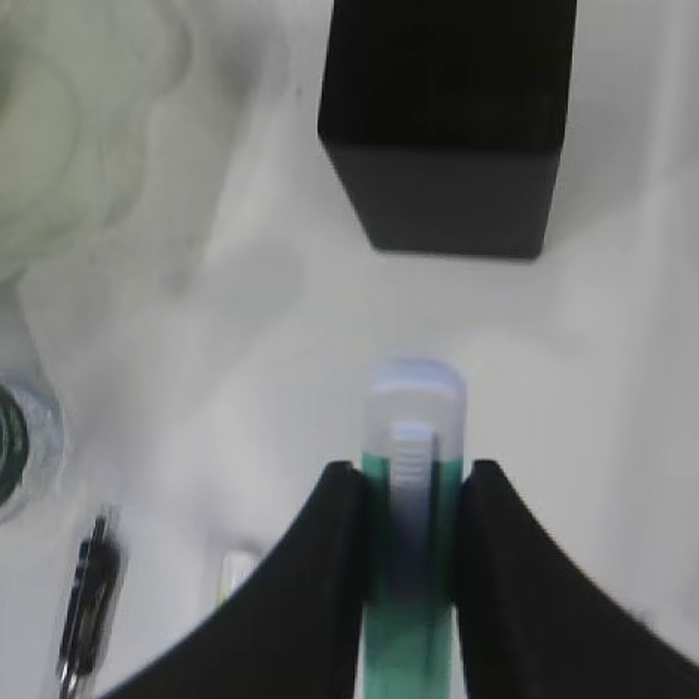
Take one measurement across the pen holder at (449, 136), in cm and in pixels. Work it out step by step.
Actual size ~ 7.4 cm
Edges: (318, 114), (563, 131)
Size in pixels = sqrt((563 - 318)**2 + (131 - 114)**2) = 246 px
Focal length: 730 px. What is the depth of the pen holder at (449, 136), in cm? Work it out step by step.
Distance = focal length * actual size / size in pixels = 730 * 7.4 / 246 = 22.0 cm
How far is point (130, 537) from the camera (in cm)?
30.9
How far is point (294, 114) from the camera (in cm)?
34.0
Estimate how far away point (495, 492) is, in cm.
10.2
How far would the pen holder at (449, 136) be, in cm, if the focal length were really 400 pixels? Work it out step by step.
Distance = focal length * actual size / size in pixels = 400 * 7.4 / 246 = 12.0 cm
